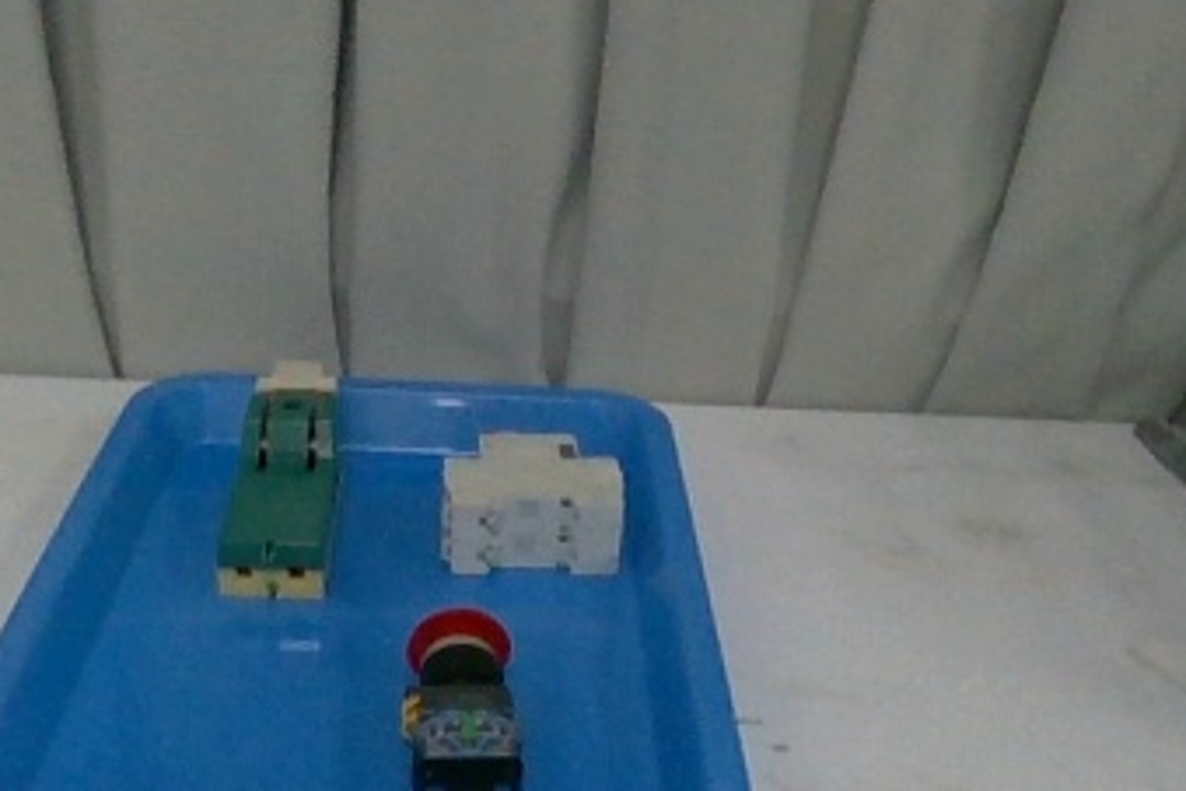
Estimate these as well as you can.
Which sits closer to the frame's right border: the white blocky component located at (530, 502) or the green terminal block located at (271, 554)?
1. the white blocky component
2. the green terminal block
1
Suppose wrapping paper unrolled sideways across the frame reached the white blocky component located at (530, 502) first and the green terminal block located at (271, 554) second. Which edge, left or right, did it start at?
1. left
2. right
2
